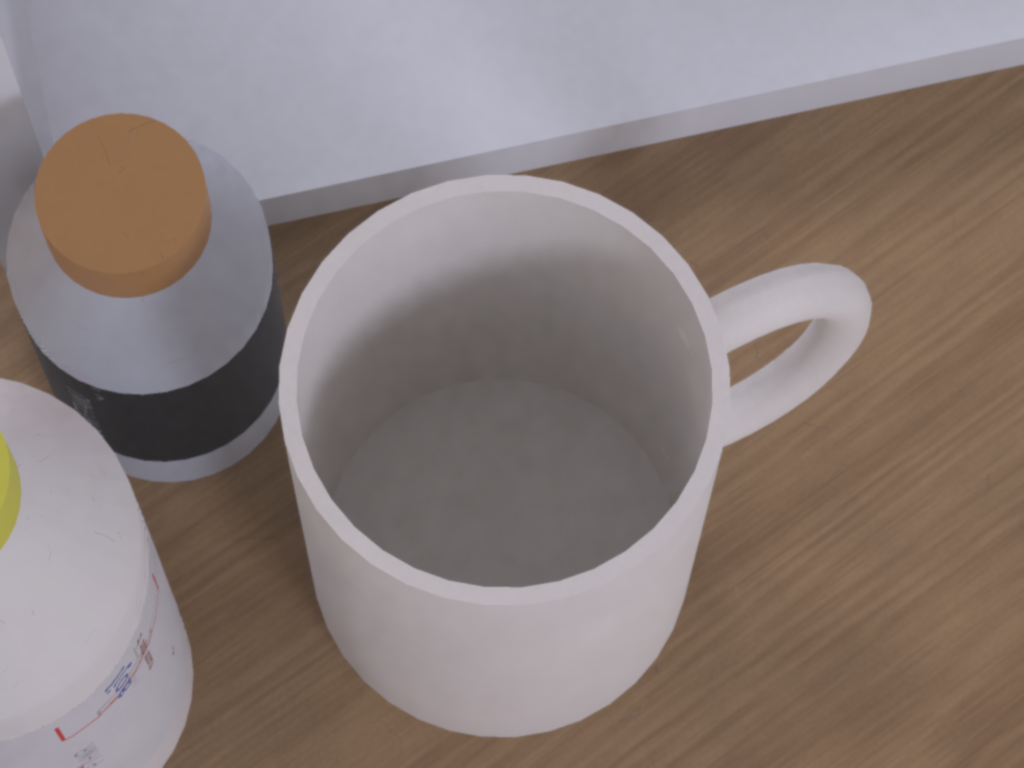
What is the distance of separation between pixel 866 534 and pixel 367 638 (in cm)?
11.3

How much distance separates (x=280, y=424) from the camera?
646mm

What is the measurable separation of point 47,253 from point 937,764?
20.2 cm

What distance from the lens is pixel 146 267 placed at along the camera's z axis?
1.806 ft

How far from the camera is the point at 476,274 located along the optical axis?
58.4 centimetres

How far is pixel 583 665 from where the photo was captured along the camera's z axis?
0.58 m

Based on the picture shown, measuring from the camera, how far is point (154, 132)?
21.97 inches

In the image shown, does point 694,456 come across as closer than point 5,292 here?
Yes

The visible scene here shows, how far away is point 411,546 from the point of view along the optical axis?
2.081 feet

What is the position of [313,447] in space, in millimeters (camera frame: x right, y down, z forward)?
(-36, 12, 583)

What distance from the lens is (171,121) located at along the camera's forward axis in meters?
0.65

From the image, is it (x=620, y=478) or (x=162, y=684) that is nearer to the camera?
(x=162, y=684)

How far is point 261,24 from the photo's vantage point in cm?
65.6

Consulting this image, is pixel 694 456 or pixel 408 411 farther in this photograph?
pixel 408 411

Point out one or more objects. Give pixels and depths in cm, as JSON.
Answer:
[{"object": "mug", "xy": [524, 440], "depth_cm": 64.1}]

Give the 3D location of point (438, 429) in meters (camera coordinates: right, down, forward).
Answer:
(-0.015, 0.009, 0.642)

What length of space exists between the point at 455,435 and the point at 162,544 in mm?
63

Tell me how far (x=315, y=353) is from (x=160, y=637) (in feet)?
0.20
